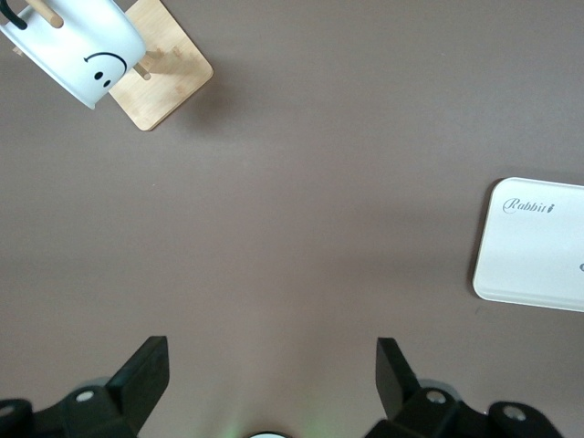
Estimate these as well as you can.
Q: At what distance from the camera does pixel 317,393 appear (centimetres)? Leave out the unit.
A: 67.5
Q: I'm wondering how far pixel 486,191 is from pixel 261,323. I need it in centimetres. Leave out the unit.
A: 46.4
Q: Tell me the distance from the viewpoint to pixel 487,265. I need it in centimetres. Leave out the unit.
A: 62.3
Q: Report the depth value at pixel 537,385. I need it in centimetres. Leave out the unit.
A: 66.6
